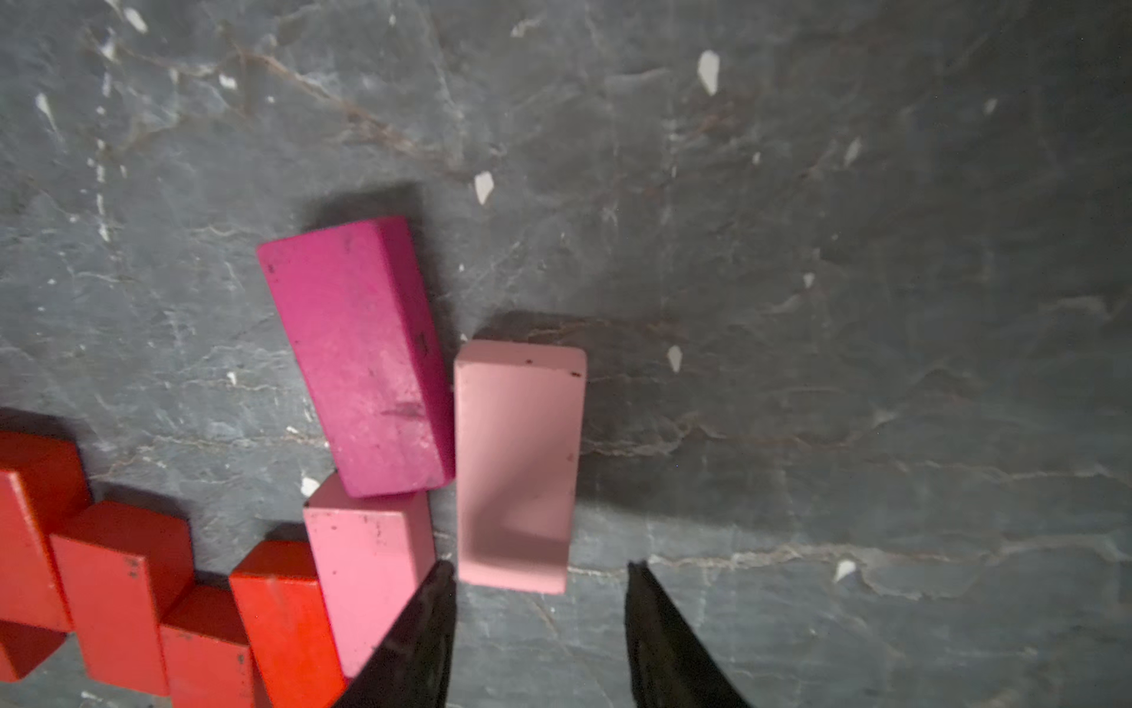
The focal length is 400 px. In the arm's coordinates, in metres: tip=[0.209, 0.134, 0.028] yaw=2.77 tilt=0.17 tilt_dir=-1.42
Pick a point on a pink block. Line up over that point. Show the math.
Pink block: pixel (344, 276)
Where the gripper would land: (549, 565)
Offset right in the picture ≈ -0.044 m
Offset up in the picture ≈ 0.067 m
Picture right, in the arm's axes = (cos(yaw), sin(yaw)) = (cos(2.77), sin(2.77)) = (-0.932, 0.363)
Picture up, in the arm's axes = (-sin(yaw), cos(yaw)) = (-0.363, -0.932)
Move = offset right · picture right + offset up · picture up = -0.044 · (-0.932, 0.363) + 0.067 · (-0.363, -0.932) = (0.017, -0.078) m
Goal = tip + move = (0.209, 0.134) + (0.017, -0.078) = (0.226, 0.056) m
Distance to move = √(0.017² + (-0.078)²) = 0.080 m
Lined up before moving (within 0.02 m)? 0.080 ≥ 0.02, so no
